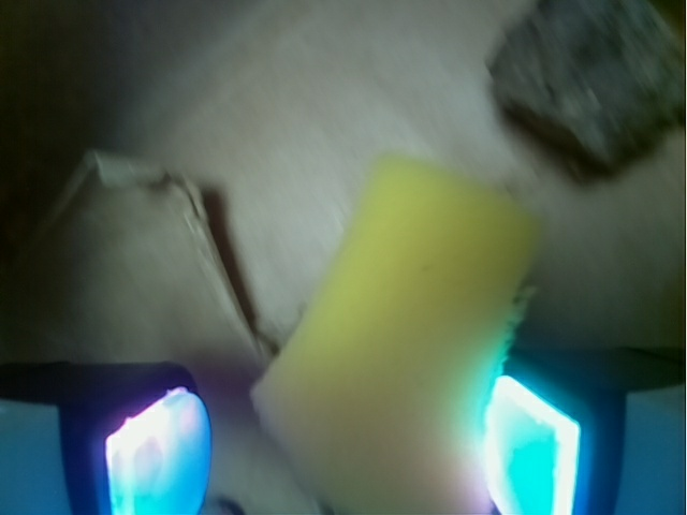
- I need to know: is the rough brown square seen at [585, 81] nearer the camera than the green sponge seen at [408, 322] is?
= Yes.
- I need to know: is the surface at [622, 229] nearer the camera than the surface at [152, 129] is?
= Yes.
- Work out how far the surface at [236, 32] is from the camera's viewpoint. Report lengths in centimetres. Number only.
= 8.8
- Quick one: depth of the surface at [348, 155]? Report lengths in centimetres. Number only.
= 8.3
